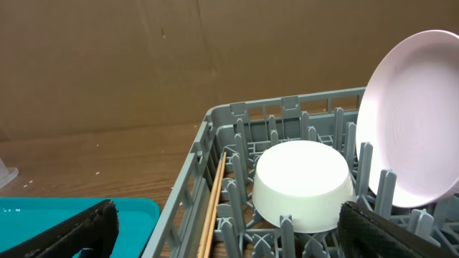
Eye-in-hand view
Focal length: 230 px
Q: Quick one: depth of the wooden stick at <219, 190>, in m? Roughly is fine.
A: 0.35 m
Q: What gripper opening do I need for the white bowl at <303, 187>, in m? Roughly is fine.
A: 0.10 m
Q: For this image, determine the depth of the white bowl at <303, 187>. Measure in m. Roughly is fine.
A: 0.23 m
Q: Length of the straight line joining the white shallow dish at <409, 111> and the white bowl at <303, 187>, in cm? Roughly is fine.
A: 16 cm
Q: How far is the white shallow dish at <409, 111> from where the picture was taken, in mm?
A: 261 mm
